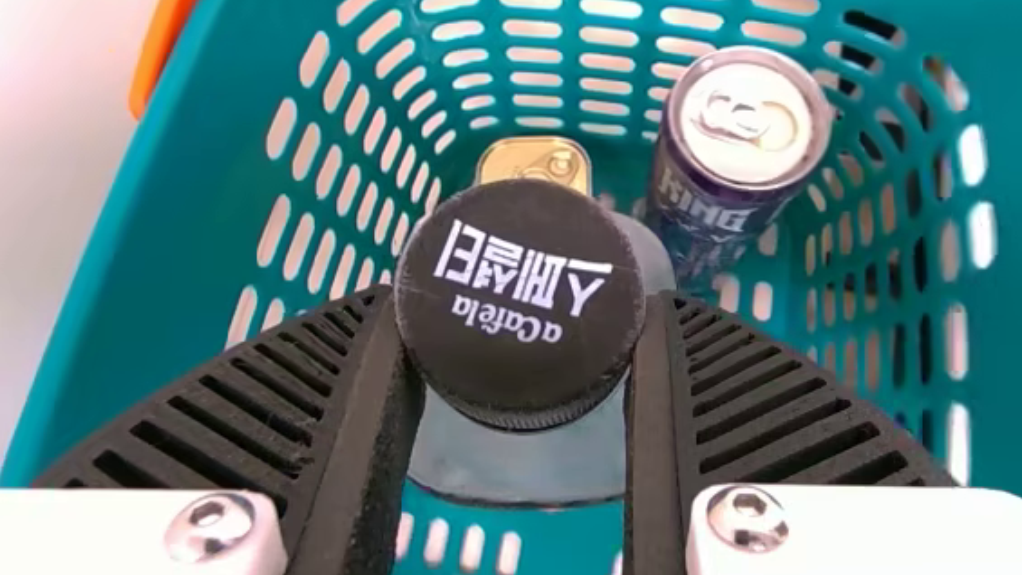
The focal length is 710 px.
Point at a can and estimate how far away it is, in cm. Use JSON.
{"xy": [746, 129], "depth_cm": 23.9}
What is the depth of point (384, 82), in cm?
30.1
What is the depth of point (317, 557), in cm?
7.1
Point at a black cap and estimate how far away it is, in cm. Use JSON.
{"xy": [516, 282], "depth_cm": 11.0}
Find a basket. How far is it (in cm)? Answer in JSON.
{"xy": [413, 6], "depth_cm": 28.7}
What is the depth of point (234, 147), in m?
0.21
